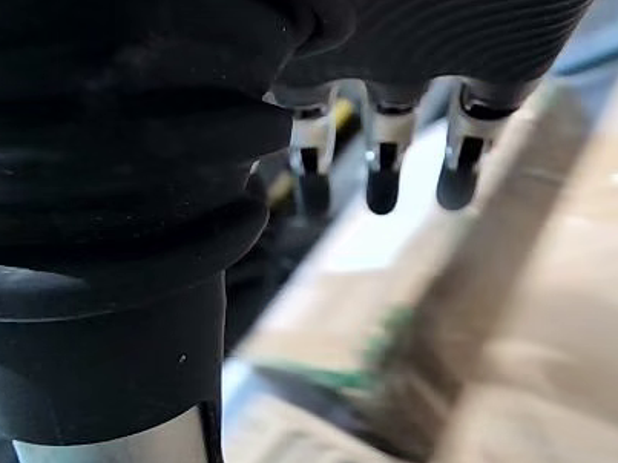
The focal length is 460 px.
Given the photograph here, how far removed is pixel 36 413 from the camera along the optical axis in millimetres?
60

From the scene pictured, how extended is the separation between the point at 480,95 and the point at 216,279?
3.02 inches

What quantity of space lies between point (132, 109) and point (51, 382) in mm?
36

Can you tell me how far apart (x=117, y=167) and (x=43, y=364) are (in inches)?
1.10

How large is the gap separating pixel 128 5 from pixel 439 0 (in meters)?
0.047

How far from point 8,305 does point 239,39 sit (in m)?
0.038

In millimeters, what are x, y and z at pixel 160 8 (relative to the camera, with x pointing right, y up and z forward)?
(-14, 21, 46)

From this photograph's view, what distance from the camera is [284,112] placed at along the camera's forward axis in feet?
0.209

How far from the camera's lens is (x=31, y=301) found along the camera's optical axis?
5.2 cm

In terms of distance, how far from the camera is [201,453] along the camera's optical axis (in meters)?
0.072

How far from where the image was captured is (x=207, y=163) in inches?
2.16

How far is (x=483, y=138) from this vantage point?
0.130 metres

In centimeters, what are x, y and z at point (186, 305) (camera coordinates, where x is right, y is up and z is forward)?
(-1.6, -1.0, 6.3)

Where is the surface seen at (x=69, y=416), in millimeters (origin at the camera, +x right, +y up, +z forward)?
(-31, -24, 60)

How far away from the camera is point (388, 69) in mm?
91

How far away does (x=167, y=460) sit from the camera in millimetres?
67

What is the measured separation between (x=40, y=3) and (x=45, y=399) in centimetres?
4.5

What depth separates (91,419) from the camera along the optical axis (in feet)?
0.200
